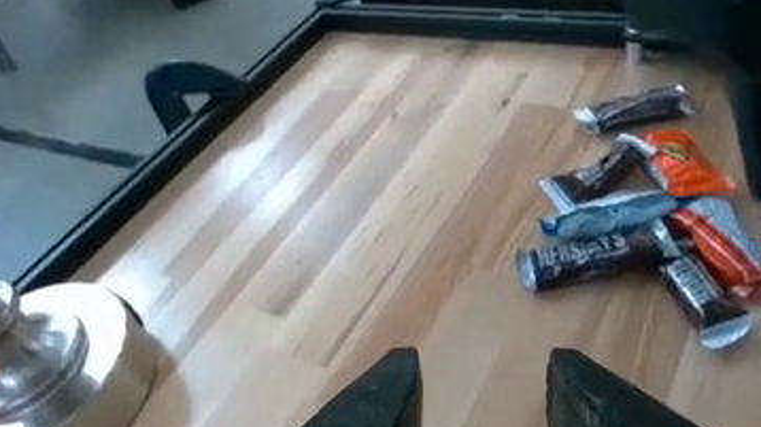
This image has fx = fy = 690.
Looking at the image, how far left or right of the fingertips is the orange-wrapped candy at (681, 166)?
A: left: 140 millimeters
B: right: 140 millimeters
Answer: B
Distance the end effector must still advance to draw level with the orange-wrapped candy at (681, 166)?
A: 58 millimeters
B: 101 millimeters
C: 310 millimeters
D: 177 millimeters
Answer: C
